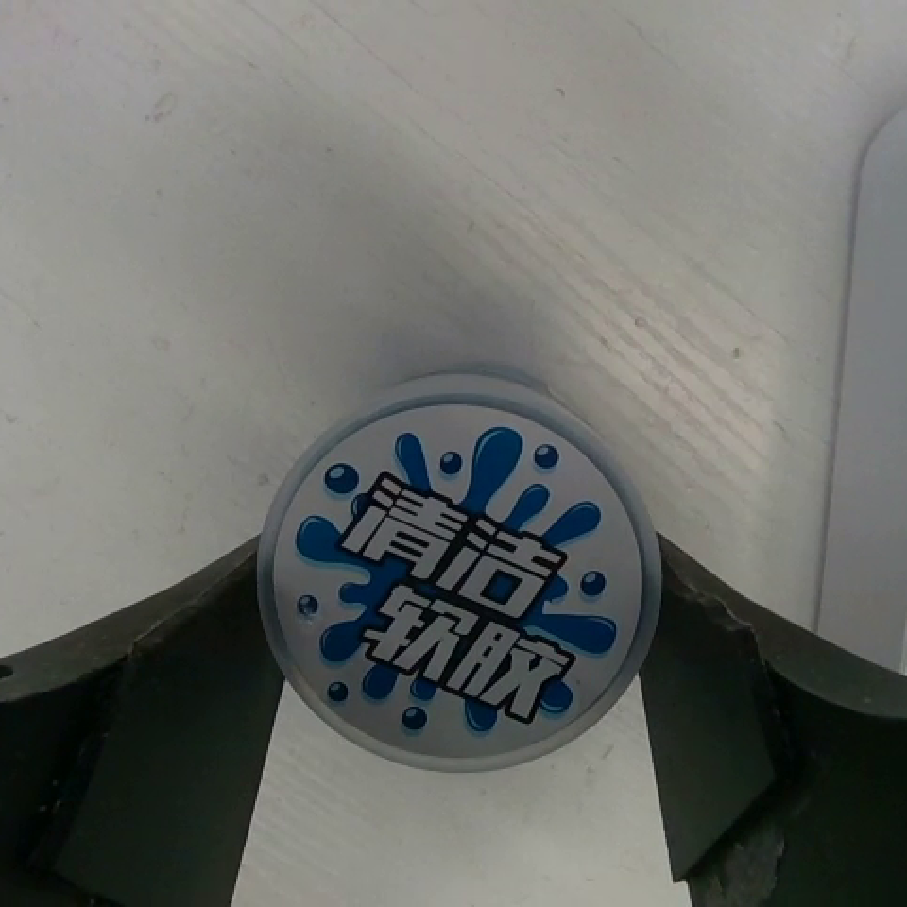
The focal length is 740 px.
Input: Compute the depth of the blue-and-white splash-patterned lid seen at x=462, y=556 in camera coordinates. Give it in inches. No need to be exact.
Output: Somewhere near 4 in.
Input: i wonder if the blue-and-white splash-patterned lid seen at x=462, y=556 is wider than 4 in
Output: No.
